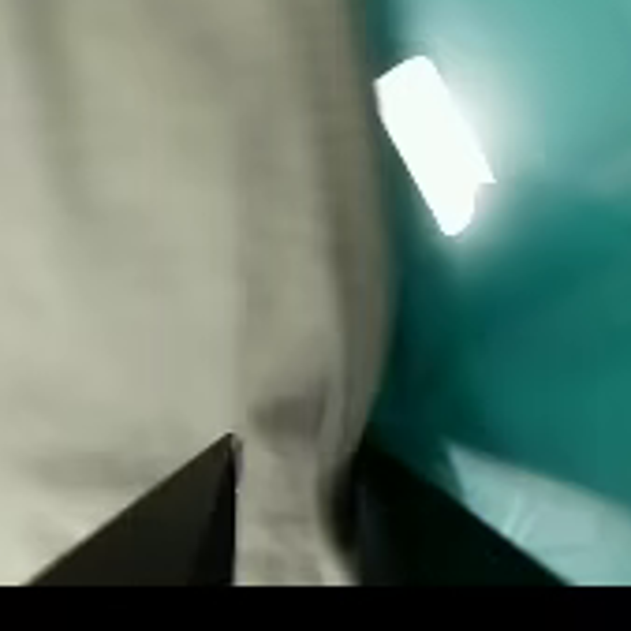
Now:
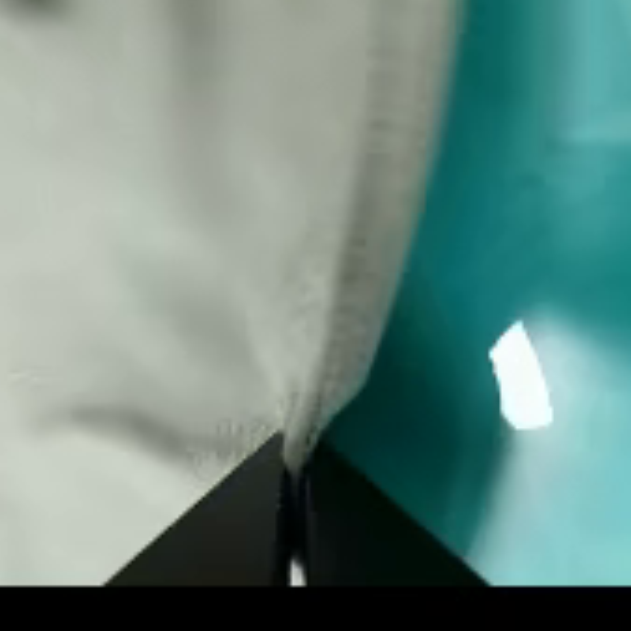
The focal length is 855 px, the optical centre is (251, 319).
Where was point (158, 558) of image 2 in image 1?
on the gripper
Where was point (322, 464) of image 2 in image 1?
on the gripper
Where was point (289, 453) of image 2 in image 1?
on the gripper
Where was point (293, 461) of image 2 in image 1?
on the gripper
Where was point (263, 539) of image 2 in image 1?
on the gripper
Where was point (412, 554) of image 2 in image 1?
on the gripper
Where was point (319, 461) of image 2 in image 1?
on the gripper
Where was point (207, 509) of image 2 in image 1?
on the gripper
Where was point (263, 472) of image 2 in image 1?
on the gripper
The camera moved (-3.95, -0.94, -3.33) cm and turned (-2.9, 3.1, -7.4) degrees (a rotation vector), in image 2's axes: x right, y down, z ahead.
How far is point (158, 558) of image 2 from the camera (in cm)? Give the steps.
Match in image 1: it moves with the camera, so can't triangulate
Depth ~ 11.3 cm
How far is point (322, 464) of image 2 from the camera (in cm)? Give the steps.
Match in image 1: it moves with the camera, so can't triangulate
Depth ~ 14.7 cm
